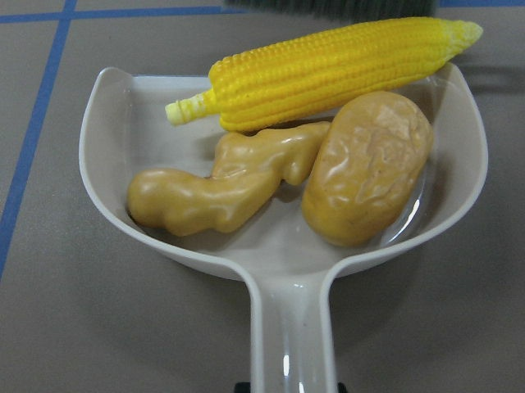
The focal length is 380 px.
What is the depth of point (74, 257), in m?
0.23
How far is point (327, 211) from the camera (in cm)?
19.0
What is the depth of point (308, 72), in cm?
22.0
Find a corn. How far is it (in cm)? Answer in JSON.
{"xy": [292, 79], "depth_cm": 22.0}
